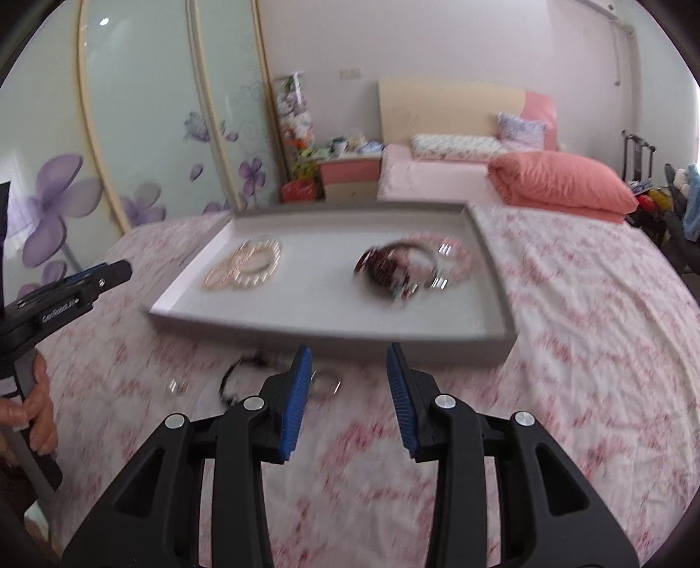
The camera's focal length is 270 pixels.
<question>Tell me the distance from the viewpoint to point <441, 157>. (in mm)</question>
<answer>Approximately 1519mm.</answer>
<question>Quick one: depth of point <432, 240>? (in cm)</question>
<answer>Estimated at 28.0cm.</answer>
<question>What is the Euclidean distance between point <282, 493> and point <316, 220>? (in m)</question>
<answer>I'd say 0.307m.</answer>
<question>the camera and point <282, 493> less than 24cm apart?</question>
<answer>Yes</answer>
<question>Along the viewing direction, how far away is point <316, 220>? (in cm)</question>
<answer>That's 34.7cm.</answer>
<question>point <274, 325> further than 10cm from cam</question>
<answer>Yes</answer>
